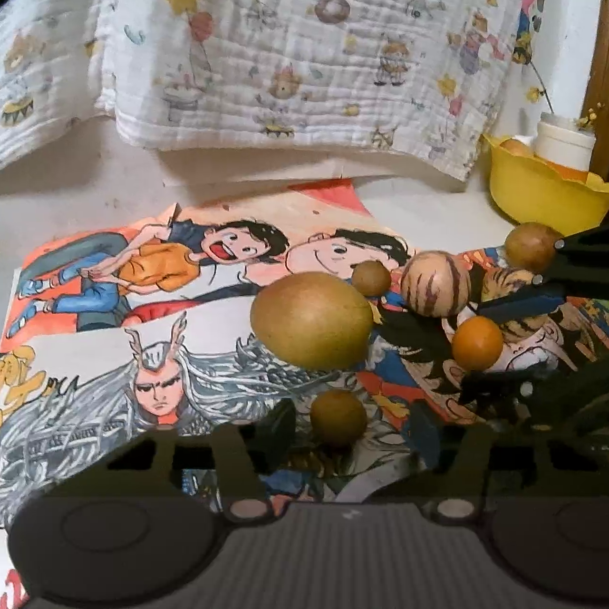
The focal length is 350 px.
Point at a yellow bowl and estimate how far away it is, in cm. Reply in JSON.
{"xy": [529, 191], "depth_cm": 37.4}
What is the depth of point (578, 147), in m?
0.336
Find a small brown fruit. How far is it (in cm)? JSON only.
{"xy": [371, 279], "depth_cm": 25.2}
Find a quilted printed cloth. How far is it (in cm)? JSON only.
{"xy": [390, 71], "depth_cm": 30.1}
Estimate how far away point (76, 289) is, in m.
0.213
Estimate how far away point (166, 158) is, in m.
0.257
